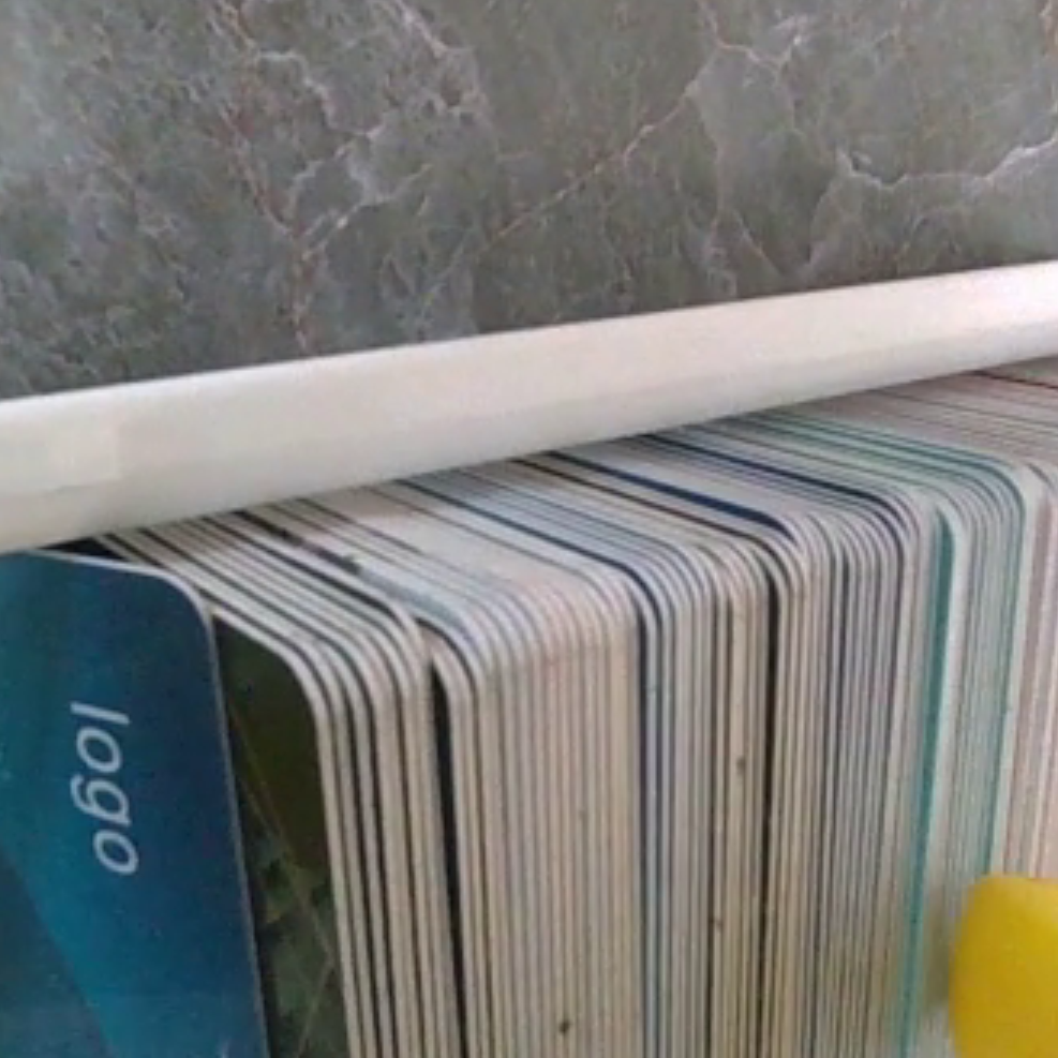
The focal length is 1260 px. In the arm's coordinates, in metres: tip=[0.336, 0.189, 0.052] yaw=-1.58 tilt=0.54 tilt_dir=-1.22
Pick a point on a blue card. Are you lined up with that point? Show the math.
Blue card: at (46, 924)
Where the gripper would land: (400, 935)
Error right in the picture: about -0.026 m
Error up in the picture: about 0.013 m
Picture right, in the arm's axes = (cos(yaw), sin(yaw)) = (cos(-1.58), sin(-1.58)) = (-0.009, -1.000)
Picture up, in the arm's axes = (-sin(yaw), cos(yaw)) = (1.000, -0.009)
Move = error right * picture right + error up * picture up = -0.026 * (-0.009, -1.000) + 0.013 * (1.000, -0.009) = (0.013, 0.026) m
Goal = tip + move = (0.336, 0.189) + (0.013, 0.026) = (0.349, 0.215) m
Distance to move = sqrt(0.013^2 + 0.026^2) = 0.029 m
Lined up (within 0.02 m)? 0.029 >= 0.02, so no
